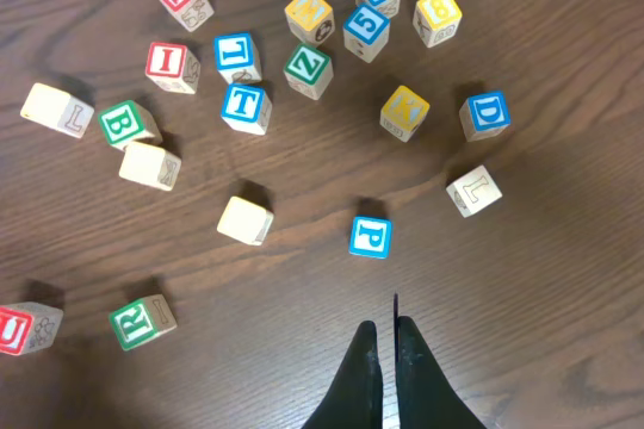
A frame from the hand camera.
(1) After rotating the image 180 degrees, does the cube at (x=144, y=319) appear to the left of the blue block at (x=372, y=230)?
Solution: No
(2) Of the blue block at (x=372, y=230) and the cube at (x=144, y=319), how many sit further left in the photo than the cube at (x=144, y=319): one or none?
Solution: None
